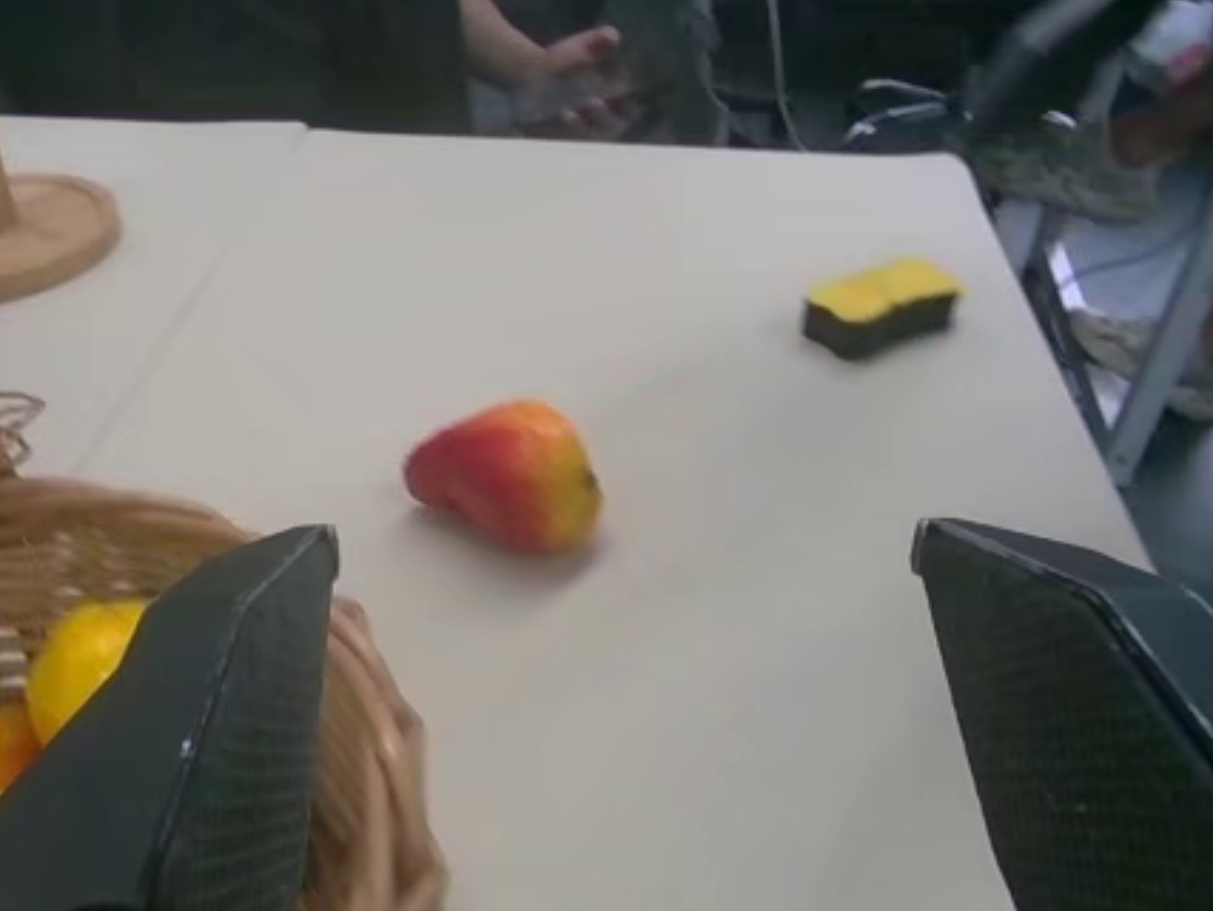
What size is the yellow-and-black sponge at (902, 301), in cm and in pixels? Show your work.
True size: about 7.8 cm
Endpoints: (803, 334), (957, 283)
Apparent size = sqrt((957 - 803)^2 + (334 - 283)^2) = 162 px
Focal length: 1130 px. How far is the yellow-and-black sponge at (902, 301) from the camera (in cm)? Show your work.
Distance = focal length * true size / apparent size = 1130 * 7.8 / 162 = 54.4 cm
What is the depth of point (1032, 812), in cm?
8.2
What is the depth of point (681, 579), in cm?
40.8
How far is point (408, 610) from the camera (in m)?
0.40
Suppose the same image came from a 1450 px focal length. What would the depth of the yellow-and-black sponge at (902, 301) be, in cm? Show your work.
Distance = focal length * true size / apparent size = 1450 * 7.8 / 162 = 69.8 cm
